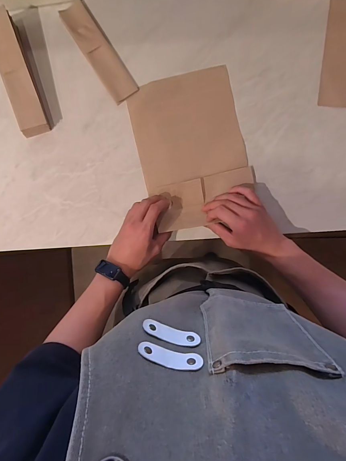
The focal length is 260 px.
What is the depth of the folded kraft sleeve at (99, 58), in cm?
50.1
